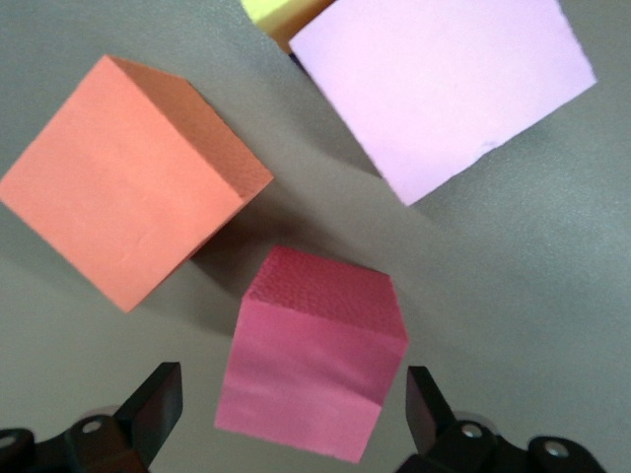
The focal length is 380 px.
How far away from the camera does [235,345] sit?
0.14m

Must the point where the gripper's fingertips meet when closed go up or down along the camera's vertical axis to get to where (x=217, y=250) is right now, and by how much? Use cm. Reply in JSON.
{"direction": "up", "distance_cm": 5.7}

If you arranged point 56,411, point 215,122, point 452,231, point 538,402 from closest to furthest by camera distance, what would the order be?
1. point 215,122
2. point 452,231
3. point 538,402
4. point 56,411

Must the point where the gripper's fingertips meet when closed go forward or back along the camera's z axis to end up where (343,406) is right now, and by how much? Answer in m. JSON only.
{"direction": "back", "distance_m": 0.024}

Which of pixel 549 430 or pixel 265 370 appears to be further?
pixel 549 430

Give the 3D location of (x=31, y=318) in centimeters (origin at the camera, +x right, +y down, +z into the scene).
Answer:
(-16.0, 4.4, 21.1)

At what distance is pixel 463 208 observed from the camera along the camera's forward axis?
17.7cm

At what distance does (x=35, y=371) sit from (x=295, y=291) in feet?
0.60

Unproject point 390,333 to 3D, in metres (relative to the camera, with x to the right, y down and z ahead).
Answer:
(0.025, 0.033, 0.134)

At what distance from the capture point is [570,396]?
0.20 m

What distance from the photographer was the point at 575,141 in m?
0.17

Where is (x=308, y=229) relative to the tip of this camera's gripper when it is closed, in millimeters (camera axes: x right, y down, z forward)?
(5, -68, 21)

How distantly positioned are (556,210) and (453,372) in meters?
0.10

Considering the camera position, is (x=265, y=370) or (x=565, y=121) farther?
(x=565, y=121)

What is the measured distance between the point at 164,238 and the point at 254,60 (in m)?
0.09

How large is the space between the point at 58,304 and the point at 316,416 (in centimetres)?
15.9

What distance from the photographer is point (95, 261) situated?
0.428ft

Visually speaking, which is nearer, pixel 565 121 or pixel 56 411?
pixel 565 121

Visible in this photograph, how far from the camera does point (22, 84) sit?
0.17 metres

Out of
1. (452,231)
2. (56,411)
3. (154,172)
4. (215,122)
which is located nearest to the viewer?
(154,172)

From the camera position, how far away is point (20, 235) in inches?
7.73

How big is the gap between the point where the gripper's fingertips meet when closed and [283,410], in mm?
22

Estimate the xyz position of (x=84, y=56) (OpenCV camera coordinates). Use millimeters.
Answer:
(-104, -82, 168)

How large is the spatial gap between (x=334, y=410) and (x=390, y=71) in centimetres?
11.7

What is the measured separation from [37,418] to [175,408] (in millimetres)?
152

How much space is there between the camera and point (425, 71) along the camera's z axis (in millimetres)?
107

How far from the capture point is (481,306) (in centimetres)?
19.2
